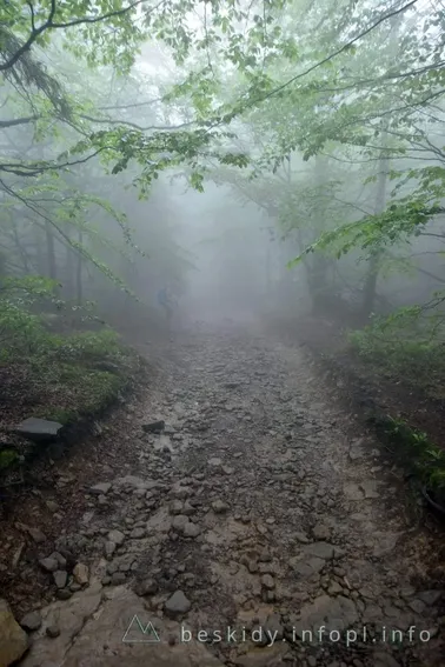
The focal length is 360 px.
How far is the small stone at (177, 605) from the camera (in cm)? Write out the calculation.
Edge pixels: (164, 604), (190, 604)
True size: about 24.0 cm
Size in the image = 190 - 164 = 26 px
Depth = focal length * true size / size in the image = 360 * 24.0 / 26 = 332.3 cm
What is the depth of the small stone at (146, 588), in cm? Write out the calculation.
Edge pixels: (134, 587), (157, 587)
True size: about 22.4 cm
Size in the image = 157 - 134 = 23 px
Depth = focal length * true size / size in the image = 360 * 22.4 / 23 = 350.6 cm
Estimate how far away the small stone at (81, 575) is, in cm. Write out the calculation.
Edge pixels: (81, 562), (81, 586)
True size: about 23.4 cm
Size in the image = 586 - 562 = 24 px
Depth = focal length * true size / size in the image = 360 * 23.4 / 24 = 351.0 cm
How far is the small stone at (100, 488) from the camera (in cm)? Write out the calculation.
Edge pixels: (89, 488), (111, 487)
True size: about 28.6 cm
Size in the image = sqrt((111 - 89)^2 + (488 - 487)^2) = 22 px
Depth = focal length * true size / size in the image = 360 * 28.6 / 22 = 468.0 cm
